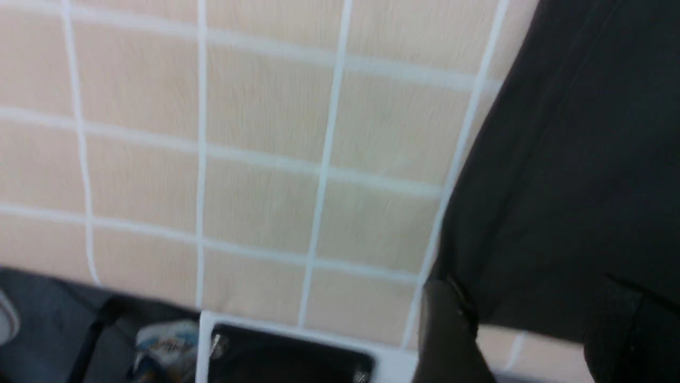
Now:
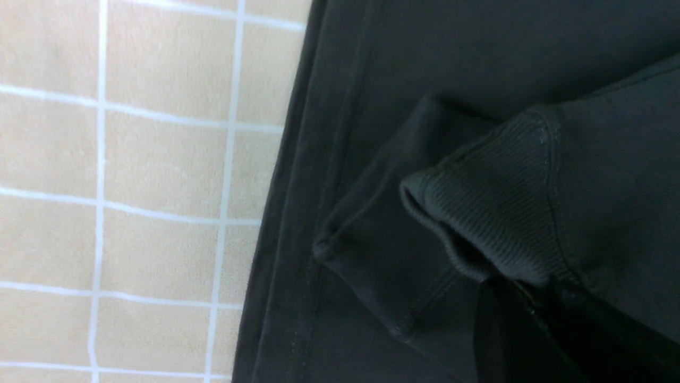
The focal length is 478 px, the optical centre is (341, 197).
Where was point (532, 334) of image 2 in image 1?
on the gripper
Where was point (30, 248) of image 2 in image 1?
out of view
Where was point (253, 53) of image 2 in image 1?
out of view
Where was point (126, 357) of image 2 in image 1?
out of view
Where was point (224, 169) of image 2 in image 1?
out of view
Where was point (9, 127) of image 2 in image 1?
out of view
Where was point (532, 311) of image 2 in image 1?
on the gripper
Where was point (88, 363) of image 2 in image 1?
out of view
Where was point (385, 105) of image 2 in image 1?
out of view
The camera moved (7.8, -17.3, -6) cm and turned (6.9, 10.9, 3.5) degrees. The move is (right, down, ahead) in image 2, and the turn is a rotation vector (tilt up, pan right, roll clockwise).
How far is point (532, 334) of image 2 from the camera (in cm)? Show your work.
In image 1: it moves with the camera, so can't triangulate
Estimated depth ≈ 9.2 cm
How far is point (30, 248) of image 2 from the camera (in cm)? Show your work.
In image 1: out of view, so can't triangulate
Estimated depth ≈ 18.7 cm
